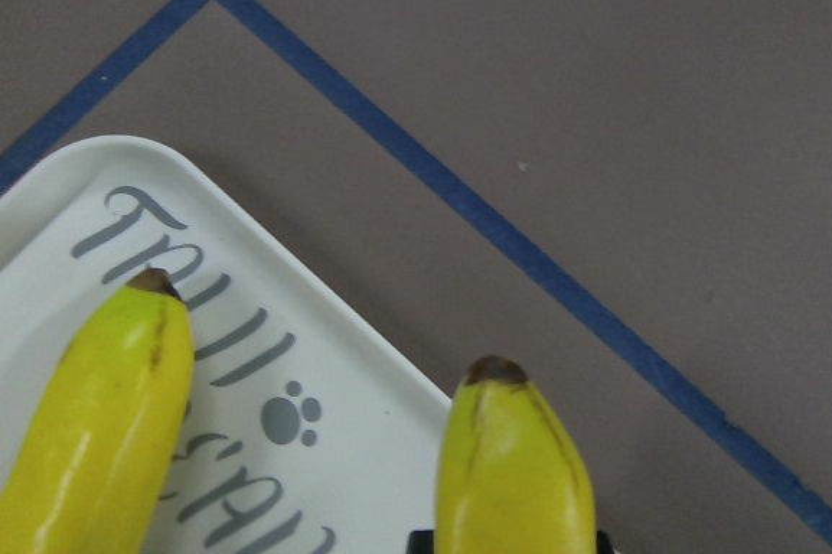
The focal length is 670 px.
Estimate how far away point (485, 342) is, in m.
0.225
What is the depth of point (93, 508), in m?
0.173
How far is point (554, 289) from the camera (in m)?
0.231
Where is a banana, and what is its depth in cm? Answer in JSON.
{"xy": [81, 492], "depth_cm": 17.3}
